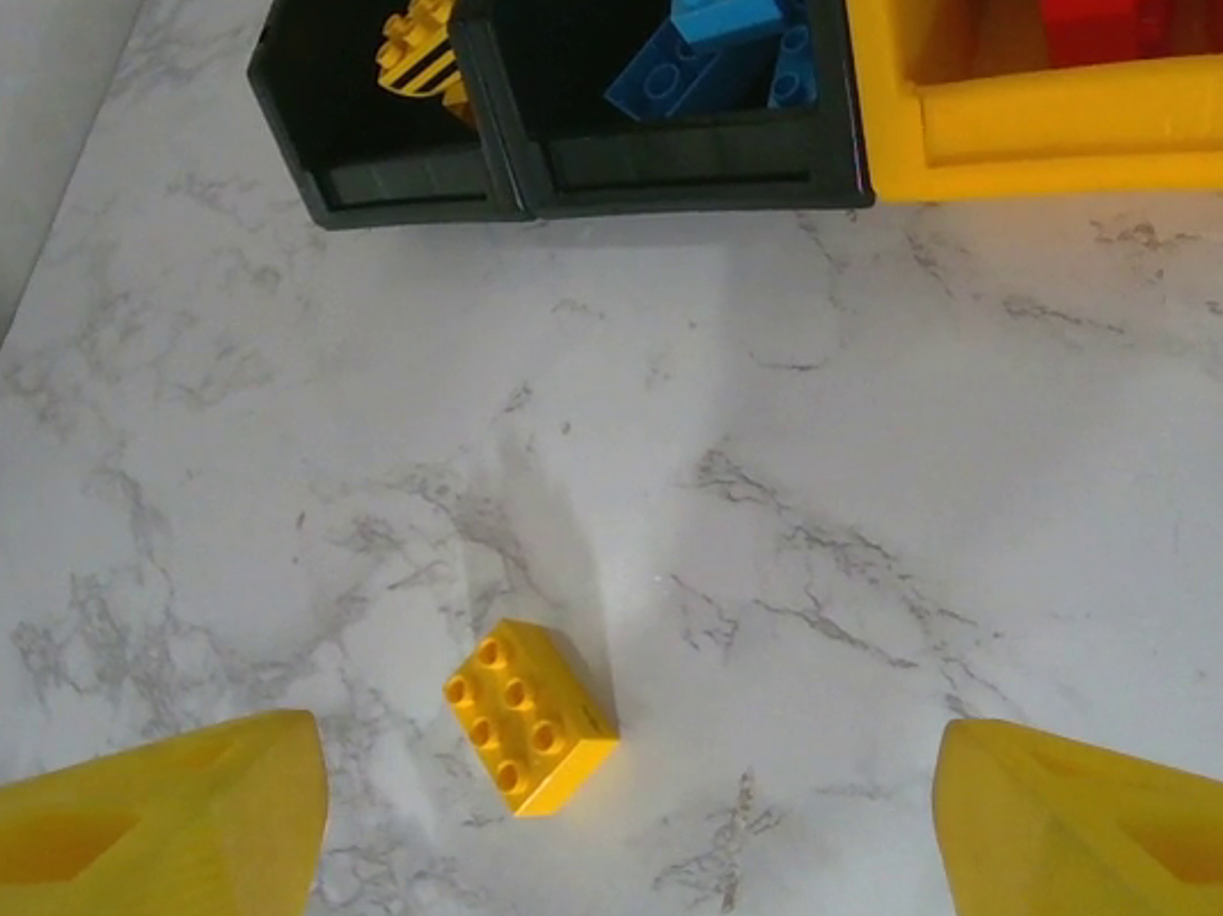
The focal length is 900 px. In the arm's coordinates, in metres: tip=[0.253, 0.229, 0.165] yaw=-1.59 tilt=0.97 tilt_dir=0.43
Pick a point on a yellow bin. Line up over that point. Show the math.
Yellow bin: pixel (1107, 108)
Going straight down, the gripper lands at: (978, 784)
Gap right in the image ≈ 0.058 m
Gap up in the image ≈ 0.140 m
Image right, in the arm's axes = (cos(yaw), sin(yaw)) = (cos(-1.59), sin(-1.59)) = (-0.019, -1.000)
Image up, in the arm's axes = (-sin(yaw), cos(yaw)) = (1.000, -0.019)
Move = gap right × image right + gap up × image up = 0.058 × (-0.019, -1.000) + 0.140 × (1.000, -0.019) = (0.139, -0.061) m
Target = tip + move = (0.253, 0.229) + (0.139, -0.061) = (0.392, 0.168) m
Length of the move = √(0.139² + (-0.061)²) = 0.152 m
Lined up before the move (within 0.02 m)? 0.152 ≥ 0.02, so no
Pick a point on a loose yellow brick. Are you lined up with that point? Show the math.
Loose yellow brick: pixel (530, 713)
Going straight down, the gripper lands at: (978, 784)
Gap right in the image ≈ -0.117 m
Gap up in the image ≈ 0.020 m
Image right, in the arm's axes = (cos(yaw), sin(yaw)) = (cos(-1.59), sin(-1.59)) = (-0.019, -1.000)
Image up, in the arm's axes = (-sin(yaw), cos(yaw)) = (1.000, -0.019)
Move = gap right × image right + gap up × image up = -0.117 × (-0.019, -1.000) + 0.020 × (1.000, -0.019) = (0.022, 0.117) m
Target = tip + move = (0.253, 0.229) + (0.022, 0.117) = (0.275, 0.346) m
Length of the move = √(0.022² + 0.117²) = 0.119 m
Lined up (within 0.02 m)? 0.119 ≥ 0.02, so no
